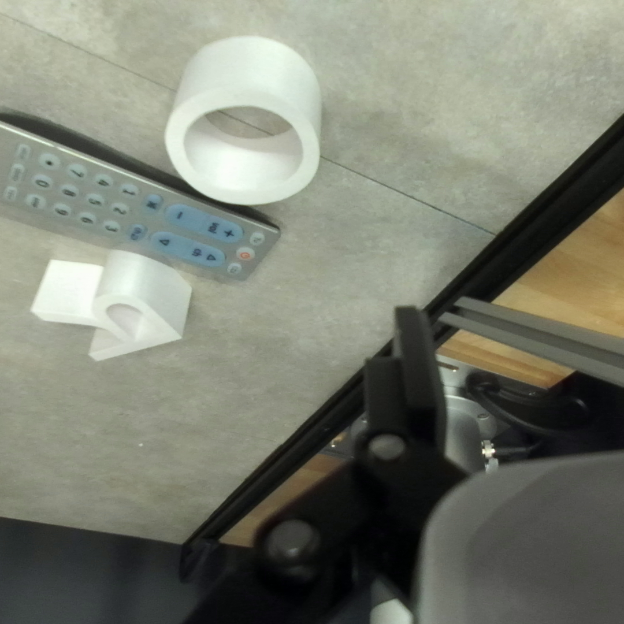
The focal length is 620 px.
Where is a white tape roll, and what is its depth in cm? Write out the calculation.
Location: (244, 72)
Endpoints: (239, 203), (247, 36)
Size in the image = sqrt((247 - 239)^2 + (203 - 36)^2) = 167 px
True size ≈ 7.2 cm
Depth = focal length * true size / size in the image = 620 * 7.2 / 167 = 26.7 cm
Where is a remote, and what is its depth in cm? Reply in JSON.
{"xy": [124, 207], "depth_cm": 31.5}
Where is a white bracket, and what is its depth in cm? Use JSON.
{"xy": [124, 297], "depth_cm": 34.5}
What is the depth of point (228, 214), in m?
0.33
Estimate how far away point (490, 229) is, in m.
0.37
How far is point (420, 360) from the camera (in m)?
0.13
